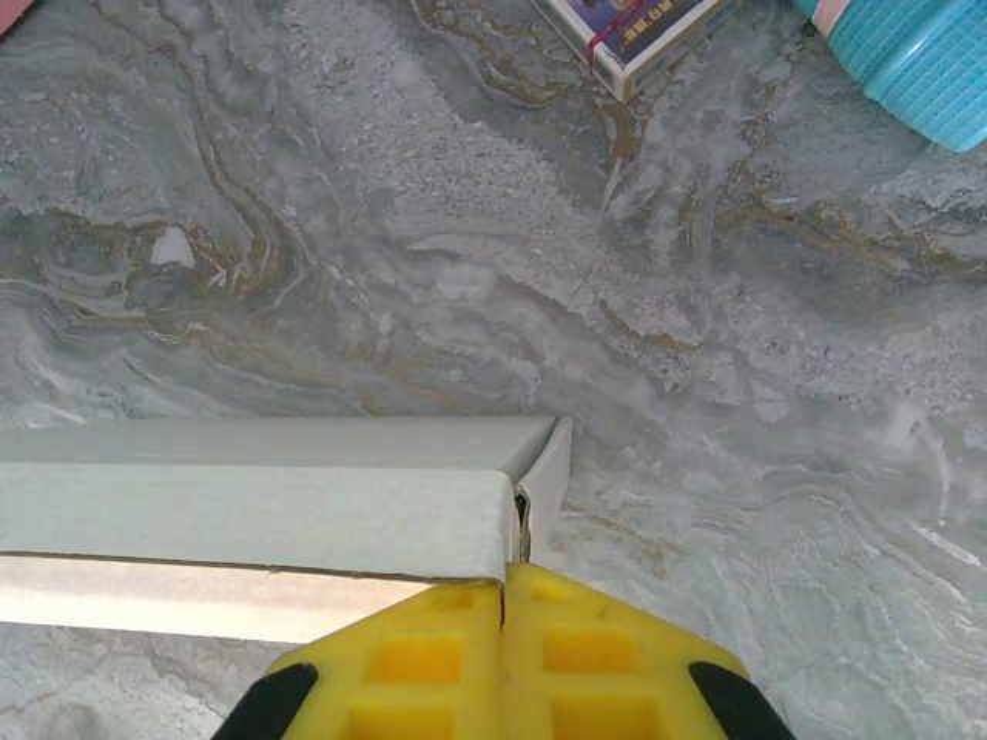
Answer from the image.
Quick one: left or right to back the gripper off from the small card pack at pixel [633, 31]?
left
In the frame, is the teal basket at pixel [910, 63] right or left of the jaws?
right
